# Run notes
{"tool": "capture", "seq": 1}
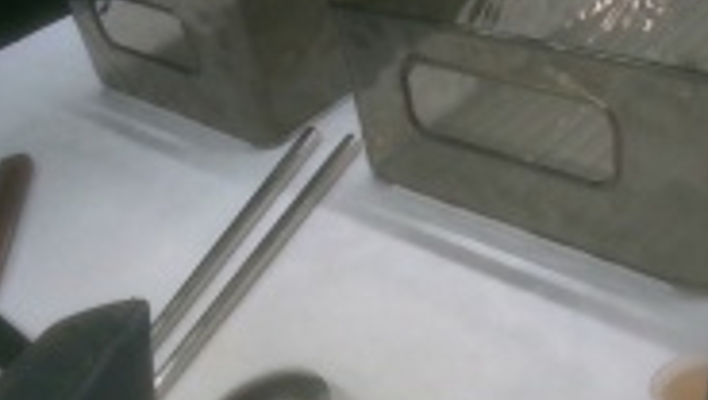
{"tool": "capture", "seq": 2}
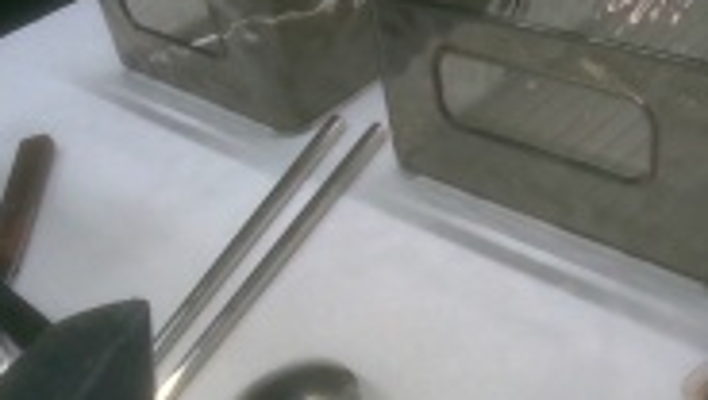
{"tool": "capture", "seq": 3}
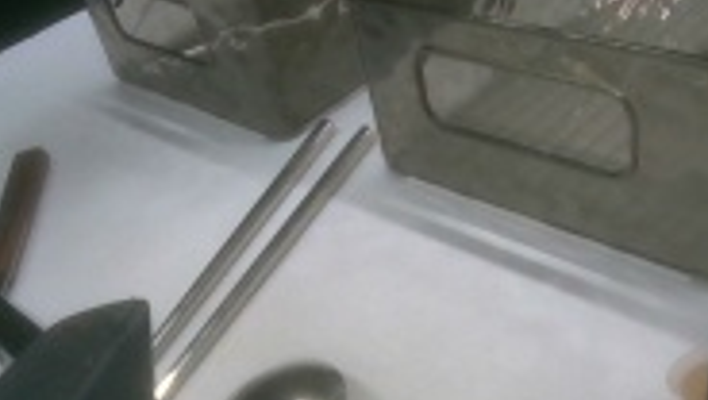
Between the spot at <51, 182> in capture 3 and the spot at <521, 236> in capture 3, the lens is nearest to the spot at <521, 236> in capture 3.
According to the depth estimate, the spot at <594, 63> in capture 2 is 10 in from the camera.
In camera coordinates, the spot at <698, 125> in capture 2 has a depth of 9 in.
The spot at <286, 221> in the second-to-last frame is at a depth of 13 in.
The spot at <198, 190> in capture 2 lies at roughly 14 in from the camera.
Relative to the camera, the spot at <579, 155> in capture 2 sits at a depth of 11 in.
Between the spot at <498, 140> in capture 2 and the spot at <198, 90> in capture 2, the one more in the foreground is the spot at <498, 140> in capture 2.
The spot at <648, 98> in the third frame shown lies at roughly 9 in from the camera.
